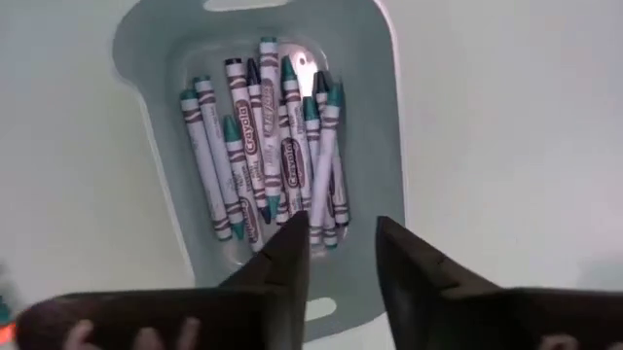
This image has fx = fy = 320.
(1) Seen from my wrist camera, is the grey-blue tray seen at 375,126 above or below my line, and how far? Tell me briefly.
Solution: Approximately 2.5 cm up.
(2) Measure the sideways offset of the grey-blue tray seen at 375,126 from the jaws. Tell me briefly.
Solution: 1.7 cm to the right to line up with the grey-blue tray seen at 375,126.
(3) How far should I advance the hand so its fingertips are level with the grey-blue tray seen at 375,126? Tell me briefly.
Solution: Estimated 5.4 cm.
